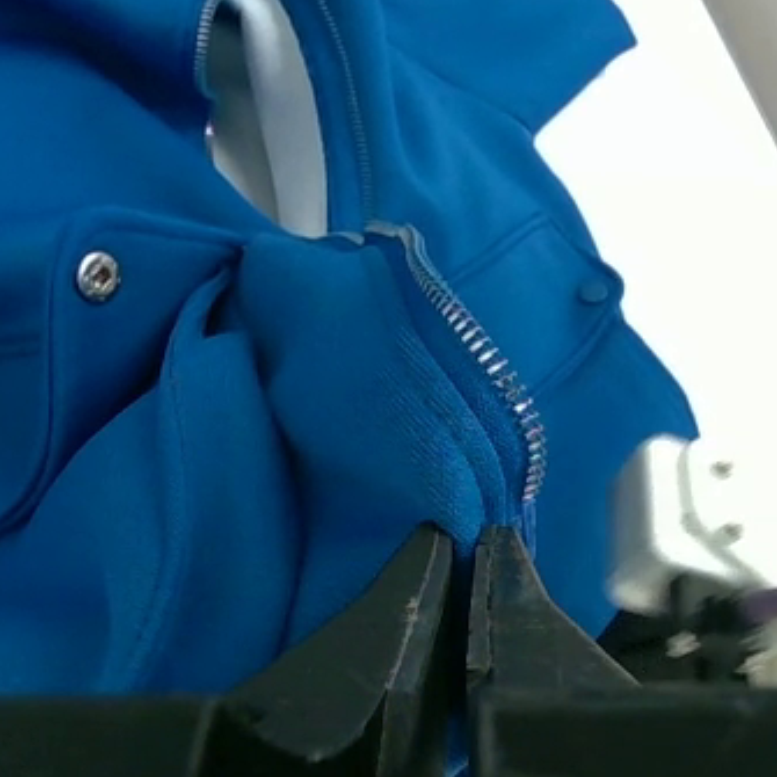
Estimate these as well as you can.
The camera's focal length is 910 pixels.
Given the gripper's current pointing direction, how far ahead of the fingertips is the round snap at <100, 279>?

~3.7 inches

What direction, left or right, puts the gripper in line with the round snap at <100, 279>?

left

